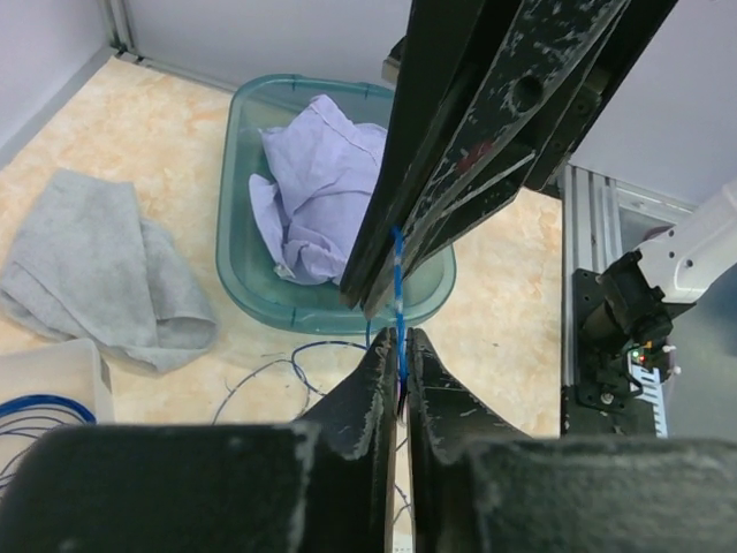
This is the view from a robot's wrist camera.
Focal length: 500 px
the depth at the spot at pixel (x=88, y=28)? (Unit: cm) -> 73 centimetres
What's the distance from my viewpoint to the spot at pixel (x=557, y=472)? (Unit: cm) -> 3 centimetres
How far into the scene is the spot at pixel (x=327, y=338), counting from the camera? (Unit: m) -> 0.56 metres
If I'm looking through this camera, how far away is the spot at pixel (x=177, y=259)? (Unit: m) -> 0.53 metres
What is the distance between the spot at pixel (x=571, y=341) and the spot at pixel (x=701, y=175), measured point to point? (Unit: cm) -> 39 centimetres
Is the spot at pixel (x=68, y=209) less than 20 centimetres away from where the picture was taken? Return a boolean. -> False
